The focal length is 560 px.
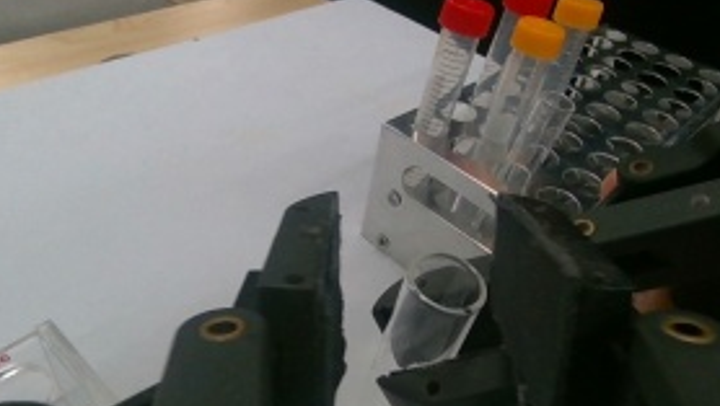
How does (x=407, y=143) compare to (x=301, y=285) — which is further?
(x=407, y=143)

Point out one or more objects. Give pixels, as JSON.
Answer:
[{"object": "clear uncapped test tube", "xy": [420, 337]}]

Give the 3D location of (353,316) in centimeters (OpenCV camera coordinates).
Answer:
(-0.3, 5.5, 26.8)

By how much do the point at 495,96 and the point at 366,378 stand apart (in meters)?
0.140

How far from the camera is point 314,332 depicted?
7.8cm

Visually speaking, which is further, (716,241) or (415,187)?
(415,187)

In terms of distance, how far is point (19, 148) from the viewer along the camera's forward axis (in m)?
0.329

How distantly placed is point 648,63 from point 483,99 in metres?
0.168

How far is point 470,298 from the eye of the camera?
0.401ft

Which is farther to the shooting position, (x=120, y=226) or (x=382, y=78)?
(x=382, y=78)

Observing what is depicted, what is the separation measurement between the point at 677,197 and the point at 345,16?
0.464 meters

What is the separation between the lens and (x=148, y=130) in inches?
14.20

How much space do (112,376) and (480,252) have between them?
16.7 centimetres

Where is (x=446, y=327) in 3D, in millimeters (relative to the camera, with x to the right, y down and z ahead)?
(19, 27, 122)

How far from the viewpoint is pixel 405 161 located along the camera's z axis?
267 mm

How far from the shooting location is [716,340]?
0.214 feet

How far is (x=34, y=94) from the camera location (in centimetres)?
37.4

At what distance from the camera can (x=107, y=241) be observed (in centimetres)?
28.4
